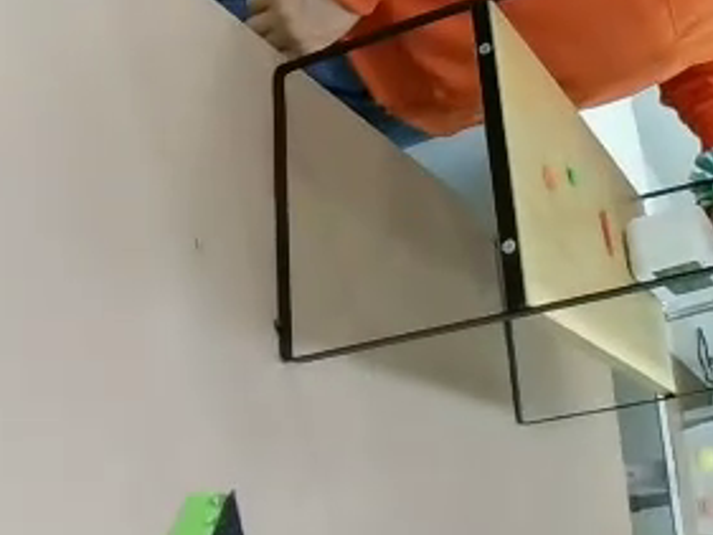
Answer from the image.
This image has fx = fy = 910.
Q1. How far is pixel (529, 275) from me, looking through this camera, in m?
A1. 0.478 metres.

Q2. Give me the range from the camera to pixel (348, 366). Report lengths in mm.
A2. 623 millimetres.

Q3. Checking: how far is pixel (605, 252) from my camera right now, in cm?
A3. 64.9 centimetres.

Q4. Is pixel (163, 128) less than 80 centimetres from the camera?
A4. Yes.

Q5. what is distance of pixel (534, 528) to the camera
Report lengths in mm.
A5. 850 millimetres.

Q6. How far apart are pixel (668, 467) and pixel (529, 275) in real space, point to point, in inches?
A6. 78.8 inches.

